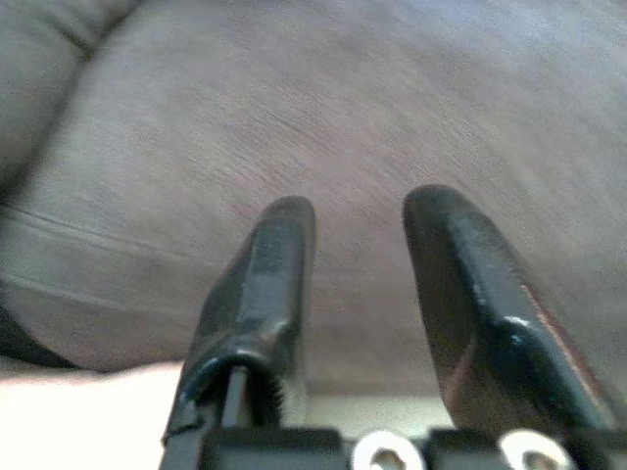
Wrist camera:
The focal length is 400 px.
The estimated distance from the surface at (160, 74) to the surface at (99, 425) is 9.1 in.
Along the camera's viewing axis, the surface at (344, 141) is 8.9 in out.
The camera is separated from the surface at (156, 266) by 8.8 in.
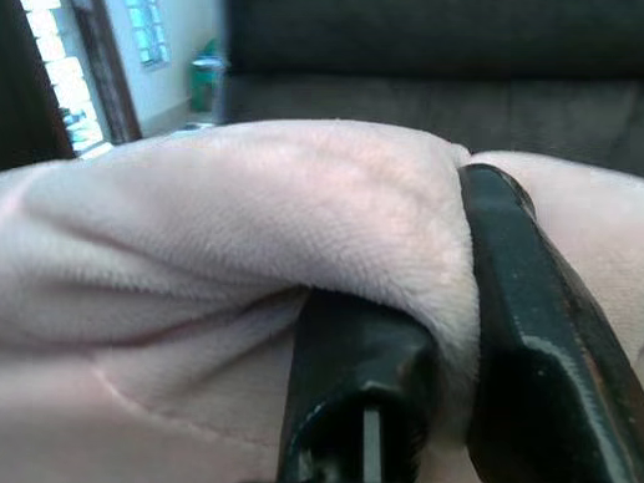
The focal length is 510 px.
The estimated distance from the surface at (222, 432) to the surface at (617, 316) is 2.6 in.
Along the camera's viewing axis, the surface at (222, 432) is 3.4 in out.
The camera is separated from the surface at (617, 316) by 2.8 in.
